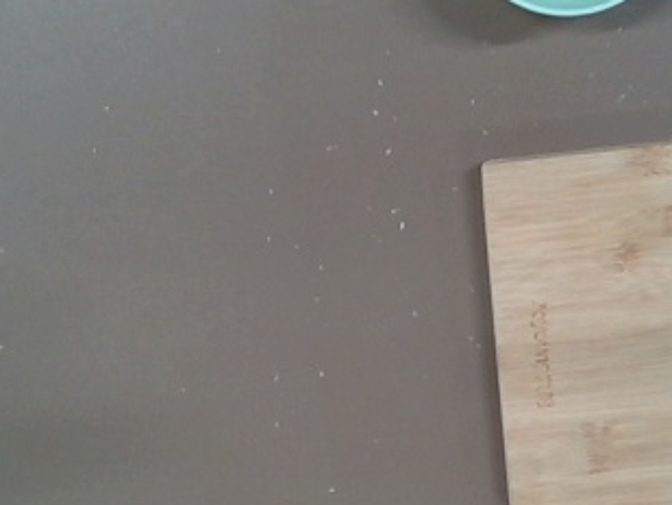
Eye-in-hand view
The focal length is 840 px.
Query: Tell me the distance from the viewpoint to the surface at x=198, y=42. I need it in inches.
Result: About 19.4in
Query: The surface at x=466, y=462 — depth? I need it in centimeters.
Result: About 53.9cm
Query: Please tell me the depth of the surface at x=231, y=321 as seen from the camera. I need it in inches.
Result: About 20.9in
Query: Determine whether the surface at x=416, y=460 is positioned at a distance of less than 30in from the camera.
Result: Yes
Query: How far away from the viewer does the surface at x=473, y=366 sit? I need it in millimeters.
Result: About 523mm
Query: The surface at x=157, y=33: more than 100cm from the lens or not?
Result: No
